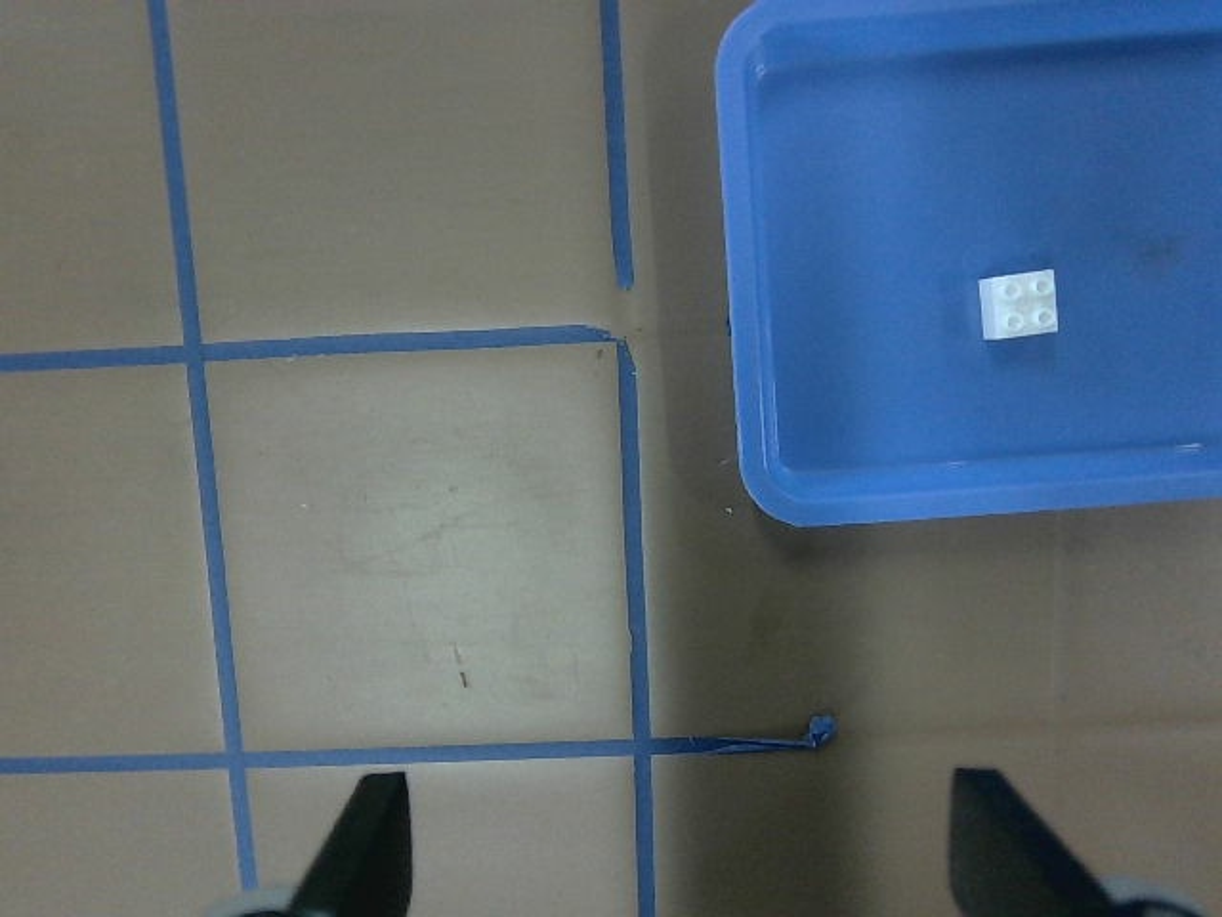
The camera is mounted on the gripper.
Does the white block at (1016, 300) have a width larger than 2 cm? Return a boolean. true
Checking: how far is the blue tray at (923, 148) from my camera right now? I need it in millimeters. 471 mm
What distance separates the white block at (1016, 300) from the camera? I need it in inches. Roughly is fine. 18 in
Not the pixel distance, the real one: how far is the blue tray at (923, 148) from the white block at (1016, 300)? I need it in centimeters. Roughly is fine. 10 cm
